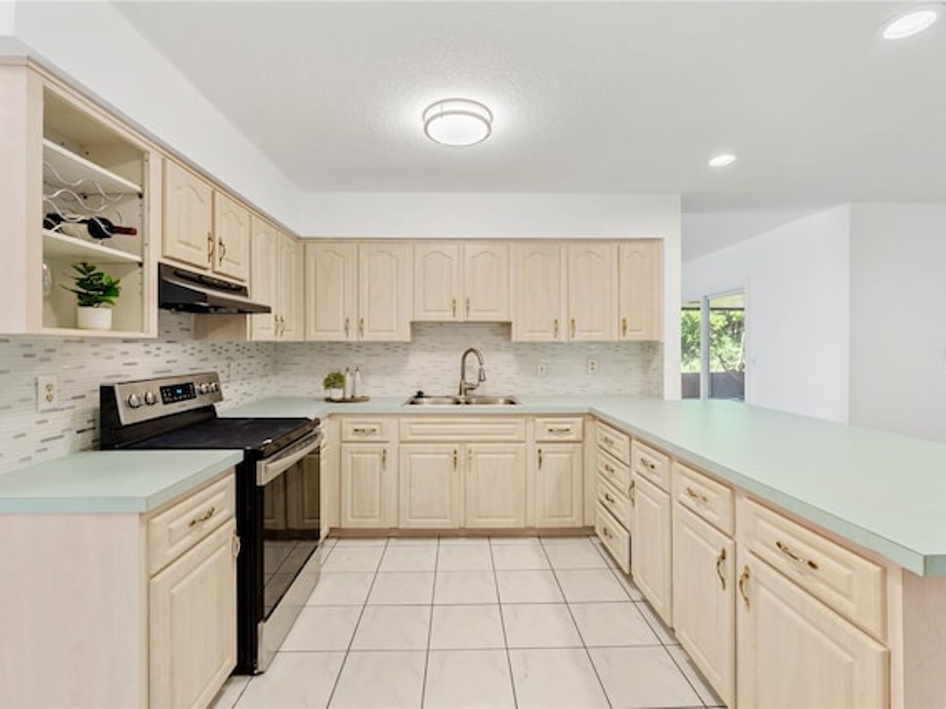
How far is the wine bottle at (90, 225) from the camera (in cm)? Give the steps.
Endpoints: (42, 221), (137, 233)
Physical span ≈ 33.1 cm
Span in the image = √((137 − 42)² + (233 − 221)²) = 96 px
Focal length ≈ 440 px
Depth = focal length × physical span ÷ span in the image = 440 × 33.1 ÷ 96 = 151.7 cm
